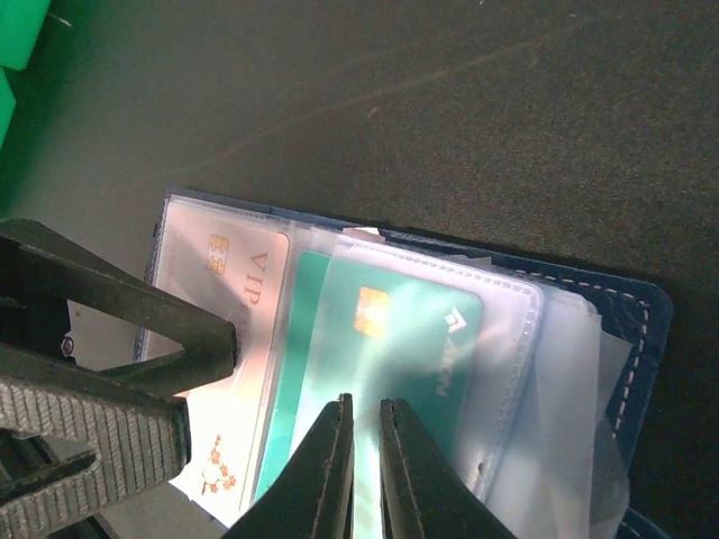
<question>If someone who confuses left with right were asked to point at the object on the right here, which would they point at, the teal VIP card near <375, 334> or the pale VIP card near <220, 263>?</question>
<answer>The pale VIP card.</answer>
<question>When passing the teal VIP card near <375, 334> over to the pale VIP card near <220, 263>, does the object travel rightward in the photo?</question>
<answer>No.</answer>
